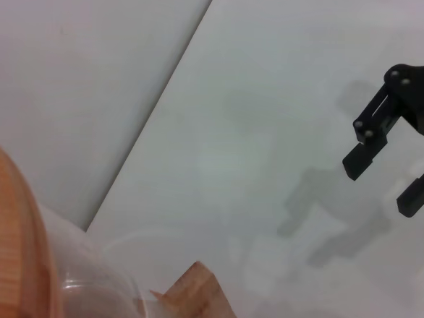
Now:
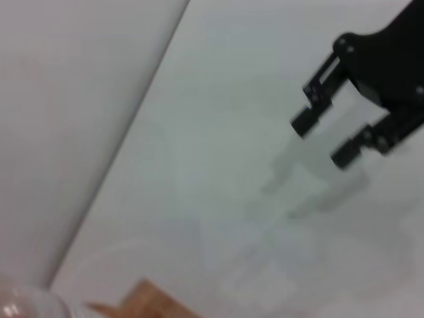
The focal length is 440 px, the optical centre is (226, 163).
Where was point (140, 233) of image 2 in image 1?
[160, 225]
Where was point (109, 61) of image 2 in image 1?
[135, 51]
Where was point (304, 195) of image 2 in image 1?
[332, 196]
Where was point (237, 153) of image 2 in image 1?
[262, 151]
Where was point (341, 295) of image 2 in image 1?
[372, 296]
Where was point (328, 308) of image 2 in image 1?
[359, 308]
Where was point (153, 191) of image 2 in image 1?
[173, 185]
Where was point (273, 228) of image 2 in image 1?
[301, 226]
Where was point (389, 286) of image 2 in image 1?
[421, 289]
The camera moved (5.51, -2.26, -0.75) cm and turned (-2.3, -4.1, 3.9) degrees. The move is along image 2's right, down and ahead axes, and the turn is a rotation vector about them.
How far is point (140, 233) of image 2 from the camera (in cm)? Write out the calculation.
Match in image 1: (160, 225)
Lens distortion: small
Without the rotation = (160, 225) rotated by (2.3, 4.1, -3.9) degrees = (196, 210)
Disparity in x = 196 - 140 = 56 px
Pixels from centre = 196 - 226 = -30 px
Depth = (focal length · move right - pixels from centre · move ahead) / disparity = (440 · 5.51 - (-30) · (-0.75)) / 56 = (2424.4 - 22.5) / 56 = 2401.9 / 56 = 42.9 cm
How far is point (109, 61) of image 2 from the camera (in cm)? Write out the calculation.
Match in image 1: (135, 51)
Lens distortion: small
Without the rotation = (135, 51) rotated by (2.3, 4.1, -3.9) degrees = (159, 39)
Disparity in x = 159 - 109 = 50 px
Pixels from centre = 159 - 226 = -67 px
Depth = (focal length · move right - pixels from centre · move ahead) / disparity = (440 · 5.51 - (-67) · (-0.75)) / 50 = (2424.4 - 50.25) / 50 = 2374.15 / 50 = 47.5 cm
